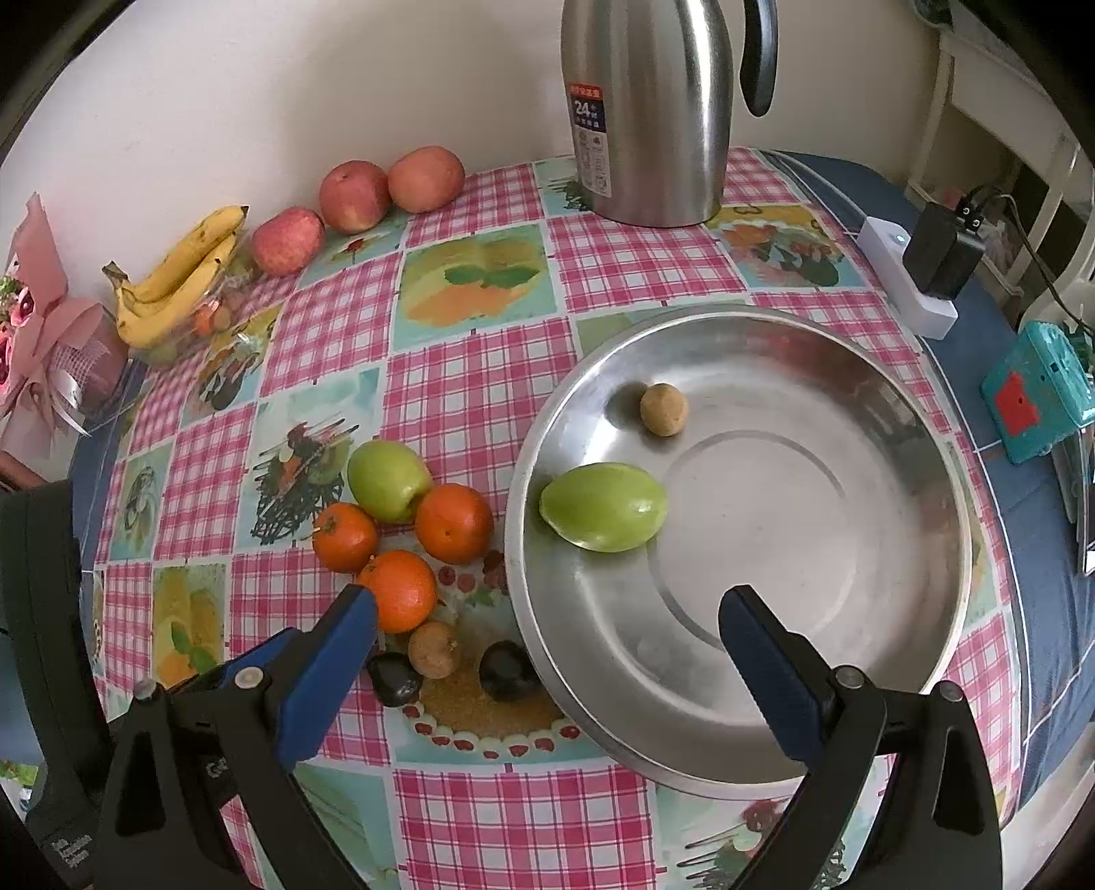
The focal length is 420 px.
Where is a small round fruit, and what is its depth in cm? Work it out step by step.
Location: (662, 409)
Opposite edges: (663, 383), (663, 438)
Size in pixels = 438 - 383 = 55 px
Real size: about 2.7 cm
Distance from the camera = focal length * real size / size in pixels = 420 * 2.7 / 55 = 20.6 cm
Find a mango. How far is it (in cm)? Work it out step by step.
Location: (604, 505)
Opposite edges: (538, 507), (666, 507)
Size in pixels = 666 - 538 = 128 px
Real size: about 5.4 cm
Distance from the camera = focal length * real size / size in pixels = 420 * 5.4 / 128 = 17.7 cm
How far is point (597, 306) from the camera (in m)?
0.253
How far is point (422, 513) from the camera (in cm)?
18.5
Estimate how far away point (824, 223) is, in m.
0.266
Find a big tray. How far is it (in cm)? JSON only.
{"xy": [740, 747], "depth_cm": 13.8}
